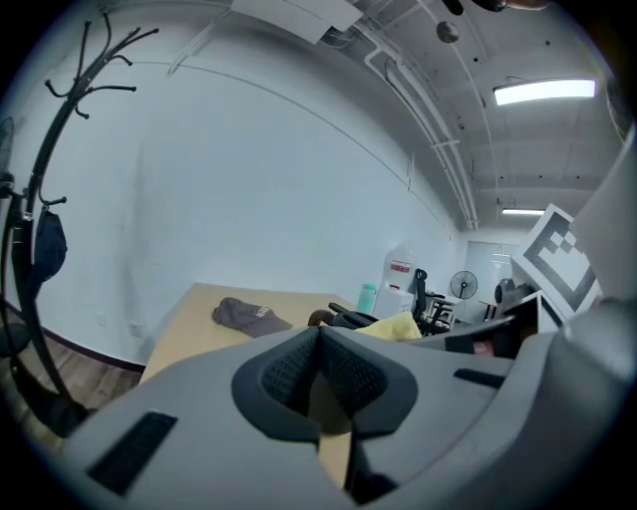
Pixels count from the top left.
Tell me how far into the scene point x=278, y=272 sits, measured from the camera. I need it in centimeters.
102.1
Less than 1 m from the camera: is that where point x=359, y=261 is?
nope
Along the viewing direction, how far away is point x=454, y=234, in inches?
124.6
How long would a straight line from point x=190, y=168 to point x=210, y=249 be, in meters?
0.501
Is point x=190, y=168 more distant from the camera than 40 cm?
yep
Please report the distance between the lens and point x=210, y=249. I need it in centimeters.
79.0
